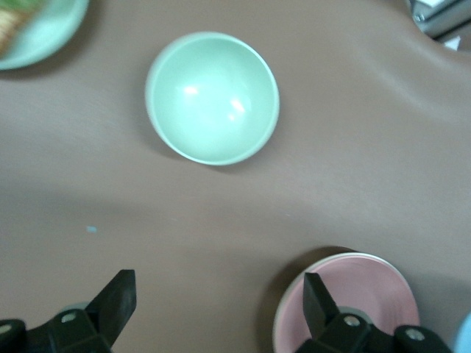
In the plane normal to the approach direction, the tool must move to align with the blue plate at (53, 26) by 19.1 cm to the left and 21.6 cm up.
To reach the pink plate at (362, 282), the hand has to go right.
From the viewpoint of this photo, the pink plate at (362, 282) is 37.7 cm away.
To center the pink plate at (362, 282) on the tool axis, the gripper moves 17.6 cm to the right and 9.4 cm down.
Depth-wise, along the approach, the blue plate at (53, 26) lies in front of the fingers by 16.3 cm.
